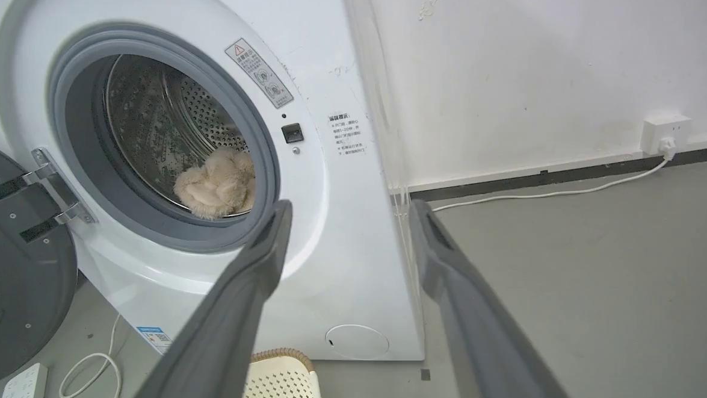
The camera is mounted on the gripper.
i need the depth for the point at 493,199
roughly 914 mm

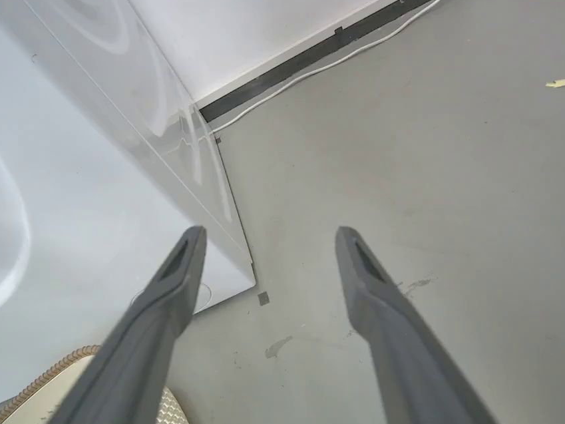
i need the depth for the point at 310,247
roughly 554 mm

